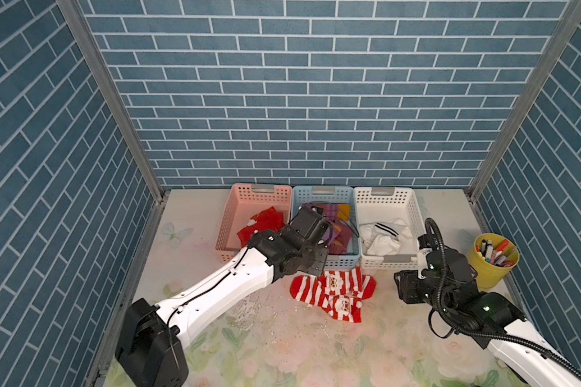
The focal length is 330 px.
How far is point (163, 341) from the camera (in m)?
0.423
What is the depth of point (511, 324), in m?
0.516
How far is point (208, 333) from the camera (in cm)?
89.5
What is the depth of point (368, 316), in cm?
93.4
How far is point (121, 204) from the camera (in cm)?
103.0
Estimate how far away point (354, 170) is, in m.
1.190
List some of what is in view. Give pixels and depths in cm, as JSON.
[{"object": "white sock front", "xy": [395, 227], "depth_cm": 107.3}, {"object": "white sock black stripes", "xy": [386, 240], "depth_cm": 100.5}, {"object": "yellow pen cup", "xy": [494, 256], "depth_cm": 92.4}]
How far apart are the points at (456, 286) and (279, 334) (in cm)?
50.1
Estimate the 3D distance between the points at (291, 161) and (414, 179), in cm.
46.4
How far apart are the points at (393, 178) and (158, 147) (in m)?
0.836
